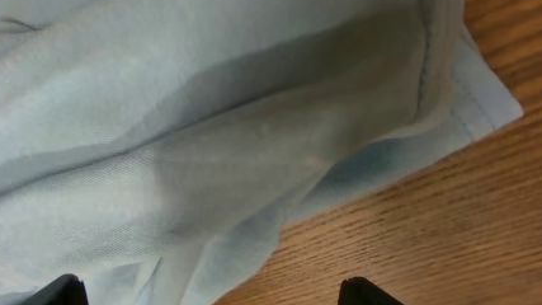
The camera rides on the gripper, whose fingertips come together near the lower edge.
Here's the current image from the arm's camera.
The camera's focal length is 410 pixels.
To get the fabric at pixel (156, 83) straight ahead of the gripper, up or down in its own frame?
up
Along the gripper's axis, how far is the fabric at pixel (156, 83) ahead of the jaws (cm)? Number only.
6.8
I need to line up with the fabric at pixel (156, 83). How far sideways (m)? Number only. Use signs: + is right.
-0.019
